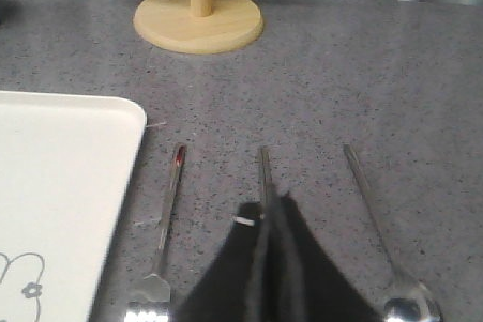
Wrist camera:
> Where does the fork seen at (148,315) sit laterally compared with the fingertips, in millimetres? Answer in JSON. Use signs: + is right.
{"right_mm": -69}
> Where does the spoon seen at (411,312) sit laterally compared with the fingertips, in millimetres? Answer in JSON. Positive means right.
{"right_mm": 90}
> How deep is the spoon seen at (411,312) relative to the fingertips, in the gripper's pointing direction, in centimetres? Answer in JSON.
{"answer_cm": 16.4}
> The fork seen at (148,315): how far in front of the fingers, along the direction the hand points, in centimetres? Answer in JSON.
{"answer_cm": 14.7}
